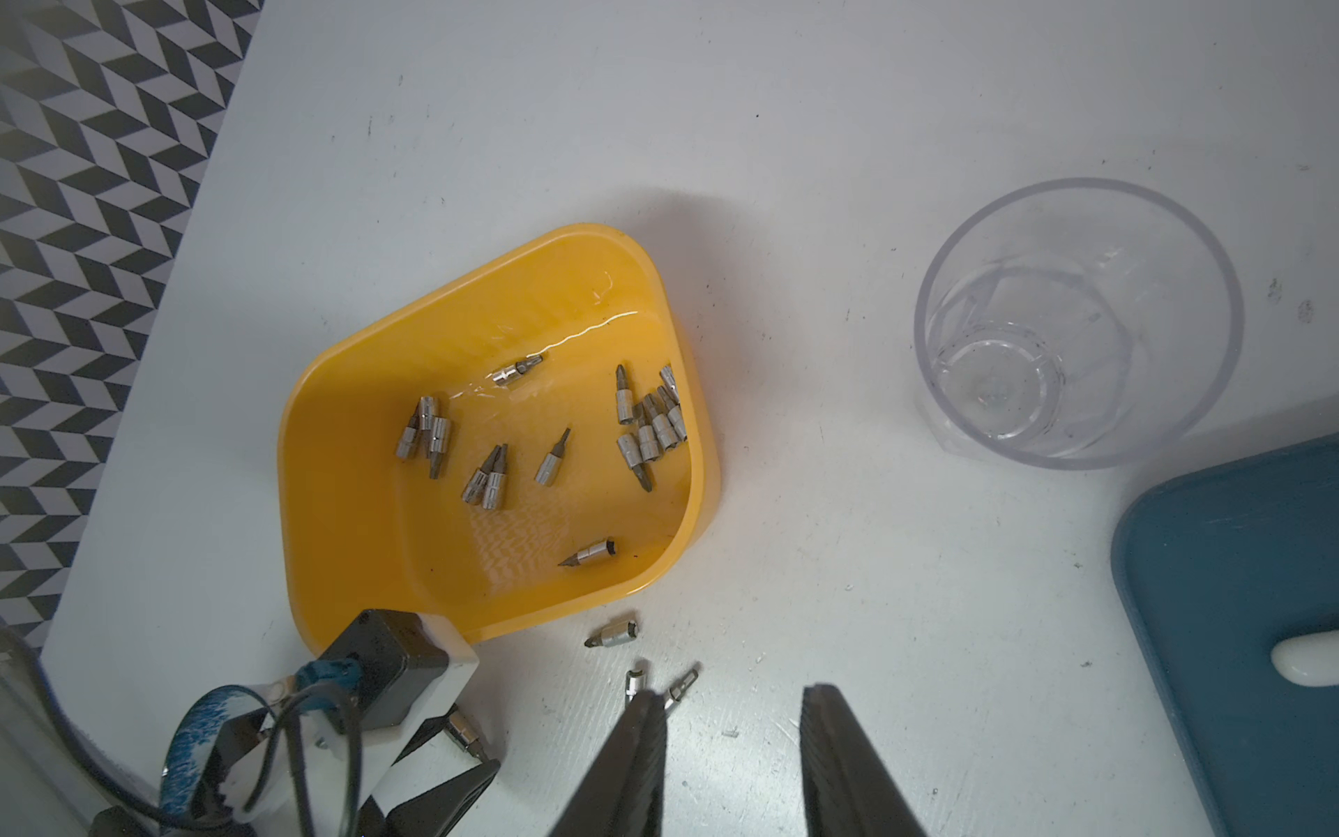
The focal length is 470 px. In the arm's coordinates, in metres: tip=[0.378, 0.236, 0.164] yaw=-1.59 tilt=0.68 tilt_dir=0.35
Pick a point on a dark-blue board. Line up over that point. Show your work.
Dark-blue board: at (1224, 547)
Going straight down, the gripper lands at: (782, 589)
Error right in the picture ≈ 0.178 m
Error up in the picture ≈ 0.022 m
Picture right, in the arm's axes = (cos(yaw), sin(yaw)) = (cos(-1.59), sin(-1.59)) = (-0.019, -1.000)
Picture up, in the arm's axes = (-sin(yaw), cos(yaw)) = (1.000, -0.019)
Move = error right · picture right + error up · picture up = 0.178 · (-0.019, -1.000) + 0.022 · (1.000, -0.019) = (0.019, -0.178) m
Goal = tip + move = (0.378, 0.236) + (0.019, -0.178) = (0.397, 0.058) m
Distance to move = √(0.019² + (-0.178)²) = 0.179 m
Lined up already (within 0.02 m)? 0.179 ≥ 0.02, so no
